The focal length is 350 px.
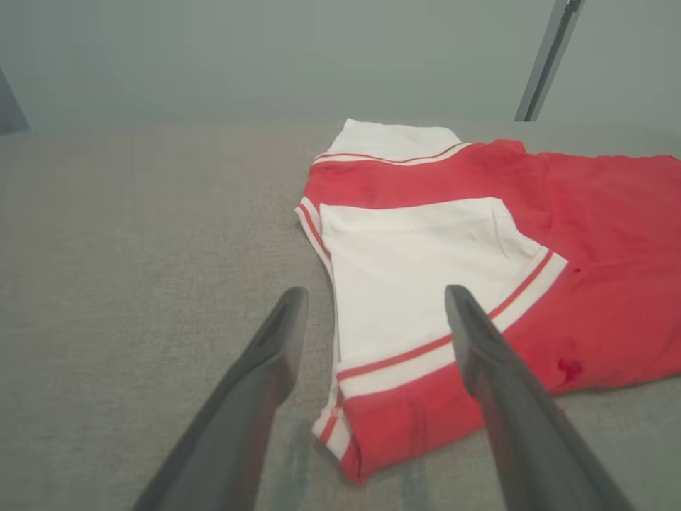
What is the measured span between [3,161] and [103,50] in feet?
1.223

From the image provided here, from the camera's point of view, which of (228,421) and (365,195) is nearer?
(228,421)

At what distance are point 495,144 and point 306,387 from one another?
0.259 metres

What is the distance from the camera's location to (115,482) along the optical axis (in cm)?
13.8

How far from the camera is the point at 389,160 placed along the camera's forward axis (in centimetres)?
30.9

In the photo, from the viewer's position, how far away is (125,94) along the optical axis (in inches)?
24.52

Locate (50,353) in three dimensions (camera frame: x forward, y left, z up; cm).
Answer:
(17.4, 13.7, -4.6)

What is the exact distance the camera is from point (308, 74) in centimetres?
64.4

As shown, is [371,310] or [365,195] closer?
[371,310]

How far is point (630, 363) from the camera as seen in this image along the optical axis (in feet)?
0.520

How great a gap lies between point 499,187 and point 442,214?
79mm

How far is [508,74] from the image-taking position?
27.21 inches

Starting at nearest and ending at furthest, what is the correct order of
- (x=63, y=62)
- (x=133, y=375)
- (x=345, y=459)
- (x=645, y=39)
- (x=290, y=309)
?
(x=290, y=309)
(x=345, y=459)
(x=133, y=375)
(x=63, y=62)
(x=645, y=39)

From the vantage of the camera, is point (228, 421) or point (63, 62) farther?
point (63, 62)

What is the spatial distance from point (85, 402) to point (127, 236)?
0.108 m

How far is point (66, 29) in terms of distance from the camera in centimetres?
55.1

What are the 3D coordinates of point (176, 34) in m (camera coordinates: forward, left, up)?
(0.578, 0.253, 0.345)

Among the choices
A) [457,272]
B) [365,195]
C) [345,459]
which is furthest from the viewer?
[365,195]

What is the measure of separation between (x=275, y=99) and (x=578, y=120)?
27.82 inches

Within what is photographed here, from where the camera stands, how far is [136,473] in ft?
0.459

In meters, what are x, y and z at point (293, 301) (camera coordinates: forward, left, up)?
(0.097, 0.013, -0.013)

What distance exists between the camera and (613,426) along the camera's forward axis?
152 mm

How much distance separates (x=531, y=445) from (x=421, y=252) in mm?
160
